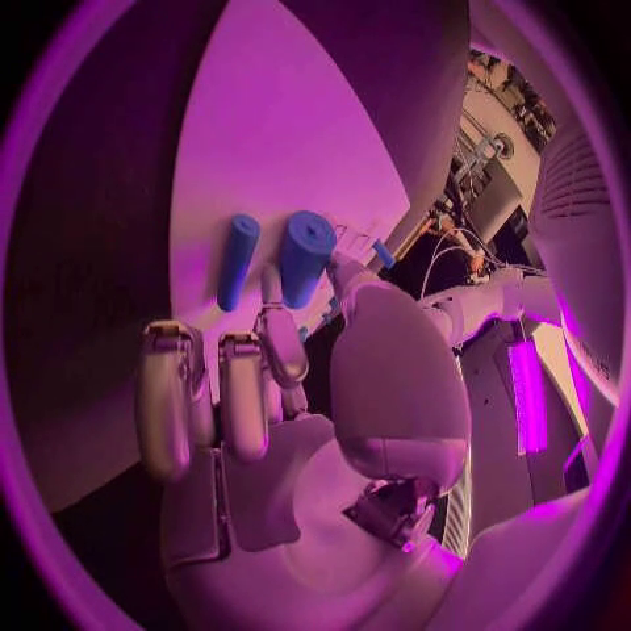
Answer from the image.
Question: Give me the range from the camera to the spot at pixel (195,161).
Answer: Approximately 4.7 centimeters

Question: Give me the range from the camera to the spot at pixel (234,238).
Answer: Approximately 7.6 centimeters

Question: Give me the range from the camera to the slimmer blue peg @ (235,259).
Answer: Approximately 8.2 centimeters

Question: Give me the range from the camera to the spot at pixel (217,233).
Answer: Approximately 7.8 centimeters

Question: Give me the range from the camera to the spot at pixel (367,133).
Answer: Approximately 9.4 centimeters

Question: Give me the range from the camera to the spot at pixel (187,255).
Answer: Approximately 7.2 centimeters

